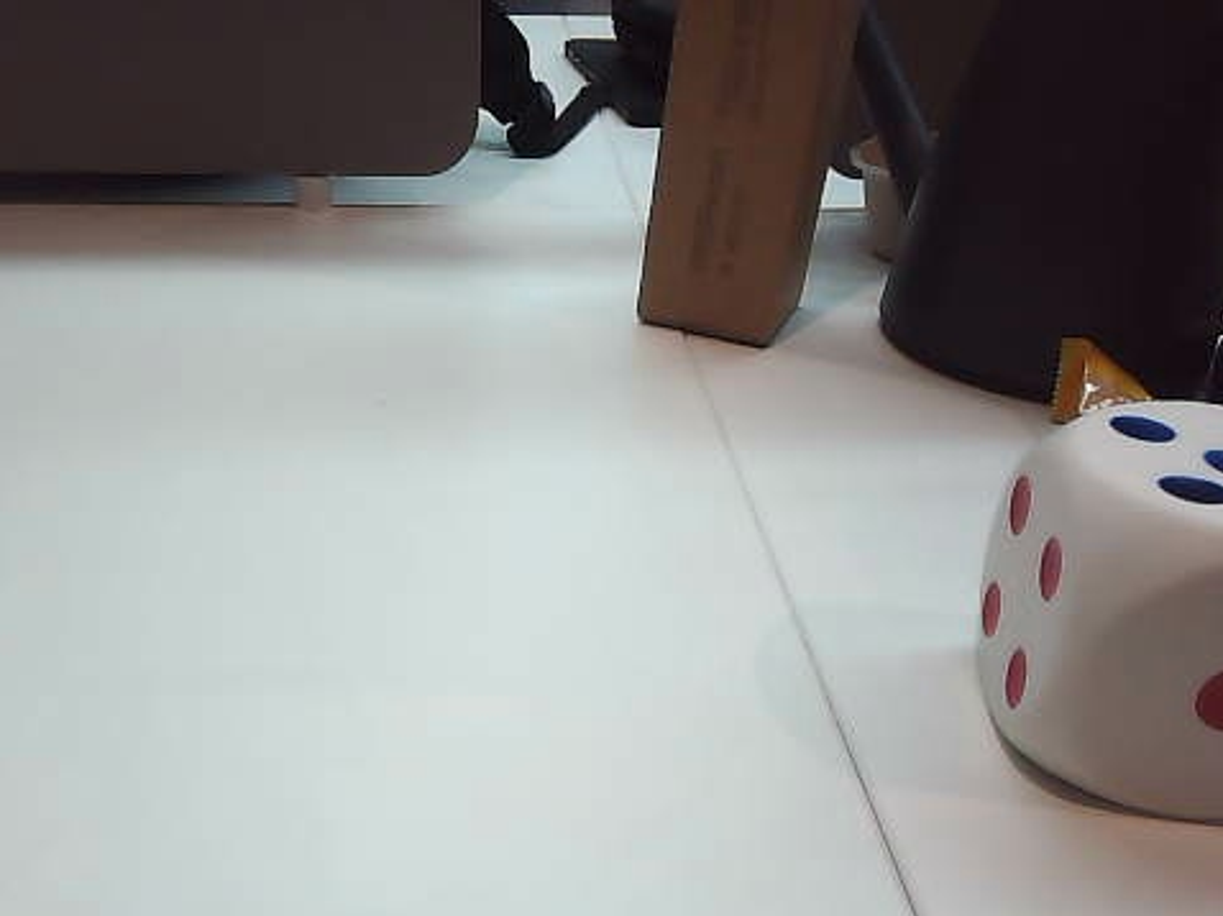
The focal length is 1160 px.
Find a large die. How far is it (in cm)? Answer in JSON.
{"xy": [1137, 561], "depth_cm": 26.8}
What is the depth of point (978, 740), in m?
0.325
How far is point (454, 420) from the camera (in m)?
0.485
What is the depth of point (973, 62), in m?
0.495
